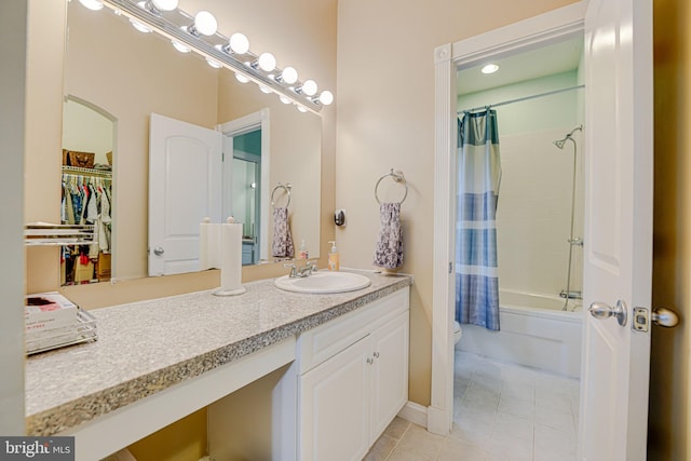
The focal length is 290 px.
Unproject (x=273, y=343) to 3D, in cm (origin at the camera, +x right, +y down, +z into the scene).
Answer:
(-22, 35, 90)

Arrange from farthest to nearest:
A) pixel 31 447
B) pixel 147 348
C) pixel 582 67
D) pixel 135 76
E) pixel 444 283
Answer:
pixel 582 67 → pixel 444 283 → pixel 135 76 → pixel 147 348 → pixel 31 447

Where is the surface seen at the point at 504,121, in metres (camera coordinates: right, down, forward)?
(1.72, -1.18, 3.13)

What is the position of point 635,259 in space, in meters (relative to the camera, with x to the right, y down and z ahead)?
(0.71, 0.07, 0.71)

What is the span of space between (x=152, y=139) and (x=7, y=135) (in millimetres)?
955

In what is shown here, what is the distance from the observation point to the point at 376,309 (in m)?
1.43

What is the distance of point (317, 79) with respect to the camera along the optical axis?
1.95 metres

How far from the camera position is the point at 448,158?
1.63m

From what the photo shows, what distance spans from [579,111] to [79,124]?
3.58m

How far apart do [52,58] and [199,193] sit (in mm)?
599

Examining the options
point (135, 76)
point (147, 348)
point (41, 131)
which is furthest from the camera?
point (135, 76)

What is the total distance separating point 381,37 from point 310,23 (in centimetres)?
47

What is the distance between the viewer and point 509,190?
3039mm

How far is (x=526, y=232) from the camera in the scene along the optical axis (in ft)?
9.73

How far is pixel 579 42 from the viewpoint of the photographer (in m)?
2.34

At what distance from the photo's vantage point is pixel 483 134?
269 centimetres

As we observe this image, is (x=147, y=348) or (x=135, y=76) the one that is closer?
(x=147, y=348)

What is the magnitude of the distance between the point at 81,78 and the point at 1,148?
933 millimetres

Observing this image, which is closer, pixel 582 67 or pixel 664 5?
pixel 664 5

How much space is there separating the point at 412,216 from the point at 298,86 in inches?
41.3

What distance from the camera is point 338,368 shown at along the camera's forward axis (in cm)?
116

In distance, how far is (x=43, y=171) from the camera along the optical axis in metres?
0.87

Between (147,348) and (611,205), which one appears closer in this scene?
(147,348)
